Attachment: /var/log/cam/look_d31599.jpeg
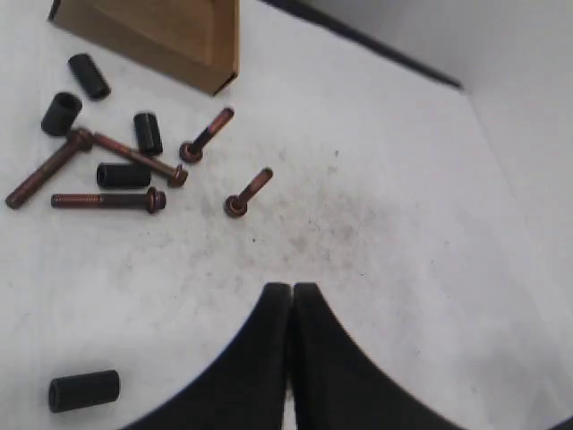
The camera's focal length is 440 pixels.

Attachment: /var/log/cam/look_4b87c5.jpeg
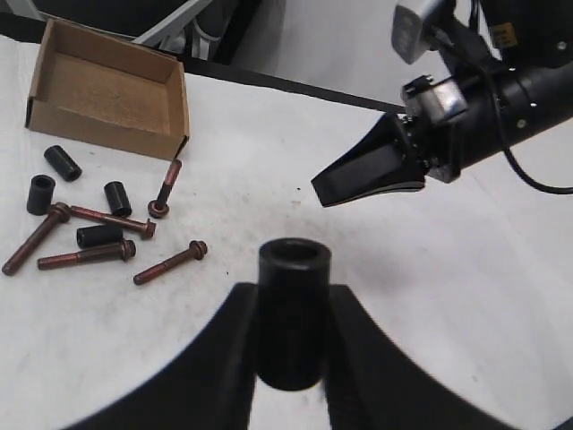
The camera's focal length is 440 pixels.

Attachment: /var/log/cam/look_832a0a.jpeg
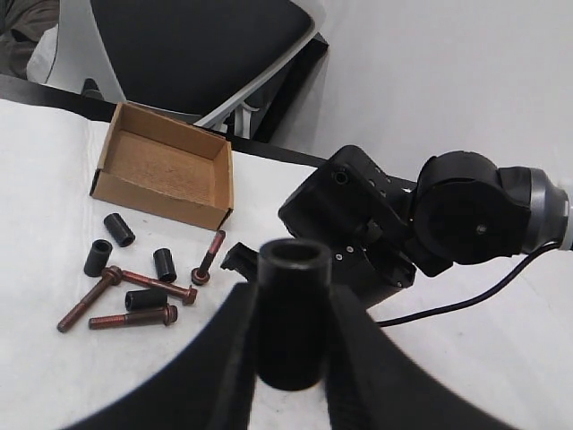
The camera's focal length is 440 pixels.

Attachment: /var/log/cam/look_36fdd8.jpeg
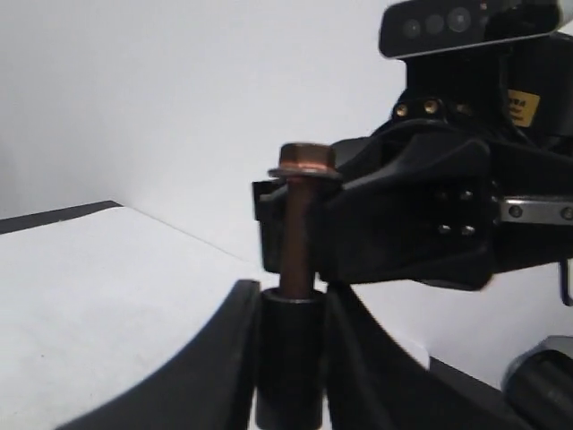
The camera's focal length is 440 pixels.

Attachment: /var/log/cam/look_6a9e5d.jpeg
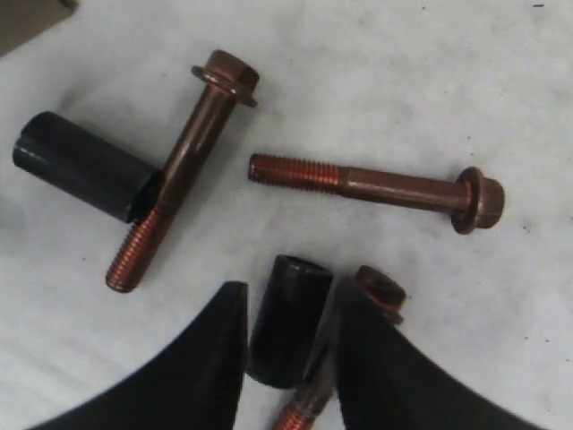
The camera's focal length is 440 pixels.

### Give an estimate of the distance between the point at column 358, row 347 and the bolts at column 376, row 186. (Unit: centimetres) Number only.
5.4

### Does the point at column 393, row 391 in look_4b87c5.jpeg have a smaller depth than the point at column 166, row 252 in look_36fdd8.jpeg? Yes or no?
Yes

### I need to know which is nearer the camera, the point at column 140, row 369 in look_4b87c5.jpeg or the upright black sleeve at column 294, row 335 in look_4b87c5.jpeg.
upright black sleeve at column 294, row 335 in look_4b87c5.jpeg

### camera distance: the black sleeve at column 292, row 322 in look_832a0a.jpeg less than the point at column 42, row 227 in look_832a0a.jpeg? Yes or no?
Yes

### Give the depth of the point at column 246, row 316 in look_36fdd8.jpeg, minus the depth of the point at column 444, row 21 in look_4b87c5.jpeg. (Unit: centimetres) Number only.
-20.1

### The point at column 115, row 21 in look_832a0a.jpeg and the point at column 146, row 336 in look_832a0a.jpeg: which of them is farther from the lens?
point at column 115, row 21 in look_832a0a.jpeg

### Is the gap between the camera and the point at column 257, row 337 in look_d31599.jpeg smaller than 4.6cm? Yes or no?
No

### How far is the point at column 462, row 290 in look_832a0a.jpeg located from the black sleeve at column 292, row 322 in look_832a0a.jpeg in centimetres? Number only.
67.8

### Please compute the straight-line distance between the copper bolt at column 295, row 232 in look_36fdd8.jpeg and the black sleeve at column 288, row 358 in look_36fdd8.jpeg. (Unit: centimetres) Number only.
3.0

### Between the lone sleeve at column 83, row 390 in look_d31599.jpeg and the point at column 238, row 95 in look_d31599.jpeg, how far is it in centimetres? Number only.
30.5

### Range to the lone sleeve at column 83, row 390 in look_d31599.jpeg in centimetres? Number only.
24.0

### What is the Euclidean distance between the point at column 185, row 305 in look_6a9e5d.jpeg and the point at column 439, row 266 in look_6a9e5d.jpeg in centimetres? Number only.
8.0

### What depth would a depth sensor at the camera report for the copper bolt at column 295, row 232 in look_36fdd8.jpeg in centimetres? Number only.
11.2

